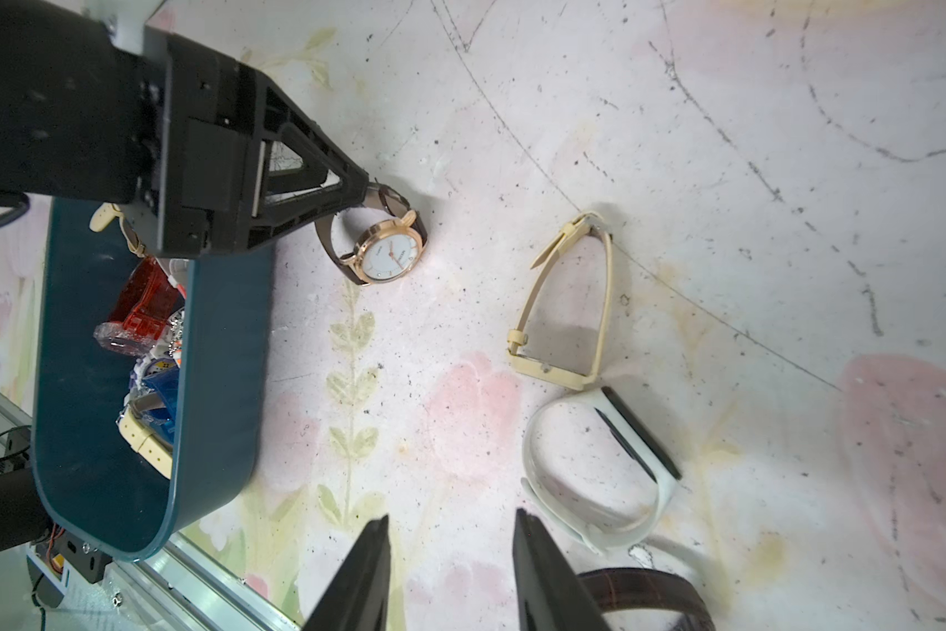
Prompt: Alignment to the brown-strapped watch located at (388, 248), two components please: lateral and vertical.
1) 0.03 m right, 0.03 m down
2) 0.03 m left, 0.03 m up
3) 0.03 m right, 0.03 m up
4) 0.03 m left, 0.03 m down
Response: 2

Prompt: How far does the dark teal tray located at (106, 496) sit to either side of the jaws?
1) 0.23 m right
2) 0.23 m left
Response: 2

